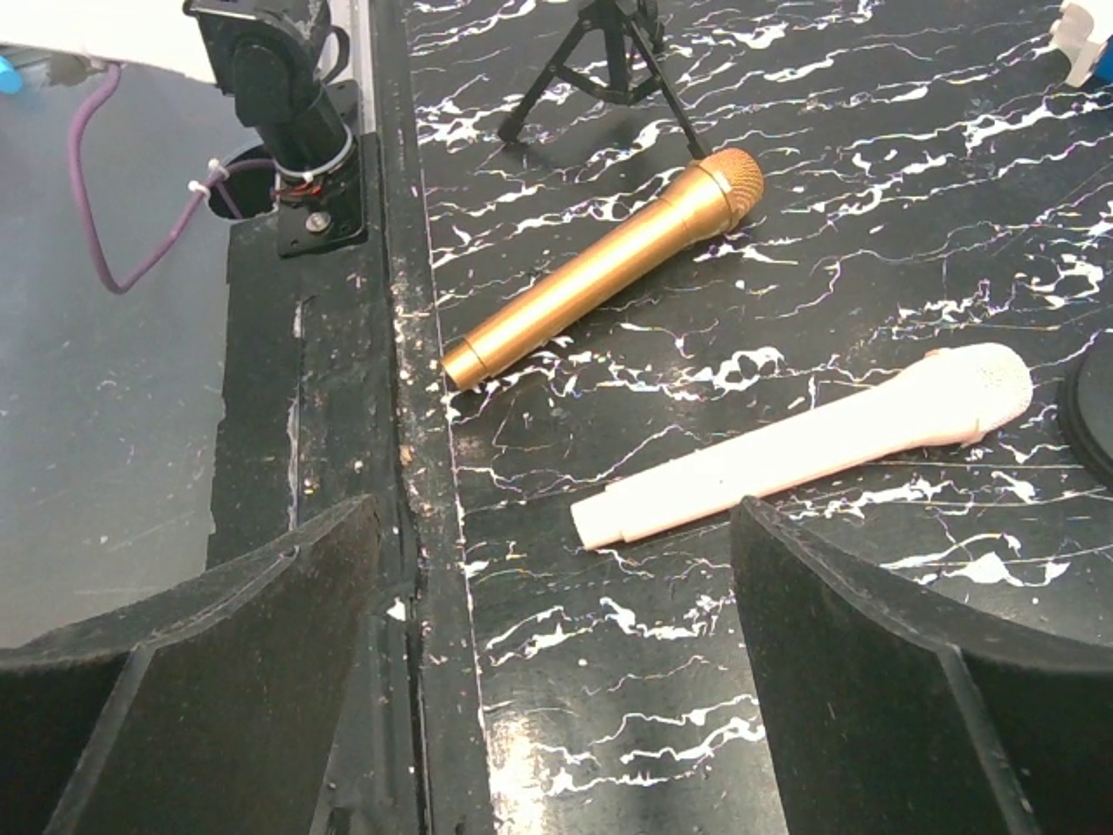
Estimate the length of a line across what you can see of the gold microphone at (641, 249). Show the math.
Real span ≈ 23.1 cm
Edges: (460, 388), (756, 162)
Span in pixels = √((756 - 460)² + (388 - 162)²) = 372 px
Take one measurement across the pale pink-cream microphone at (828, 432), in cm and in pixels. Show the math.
Real span ≈ 23.1 cm
Edges: (573, 506), (1028, 375)
Span in pixels = √((1028 - 573)² + (506 - 375)²) = 473 px
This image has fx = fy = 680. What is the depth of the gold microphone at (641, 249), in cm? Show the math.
Depth = focal length × real span / span in pixels = 680 × 23.1 / 372 = 42.2 cm
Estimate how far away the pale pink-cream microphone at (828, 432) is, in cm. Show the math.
Depth = focal length × real span / span in pixels = 680 × 23.1 / 473 = 33.2 cm
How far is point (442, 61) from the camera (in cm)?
60.2
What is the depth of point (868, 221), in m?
0.437
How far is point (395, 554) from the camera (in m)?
0.387
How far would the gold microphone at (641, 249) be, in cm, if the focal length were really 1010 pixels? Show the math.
Depth = focal length × real span / span in pixels = 1010 × 23.1 / 372 = 62.7 cm
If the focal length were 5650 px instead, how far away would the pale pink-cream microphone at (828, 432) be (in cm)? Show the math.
Depth = focal length × real span / span in pixels = 5650 × 23.1 / 473 = 275.9 cm
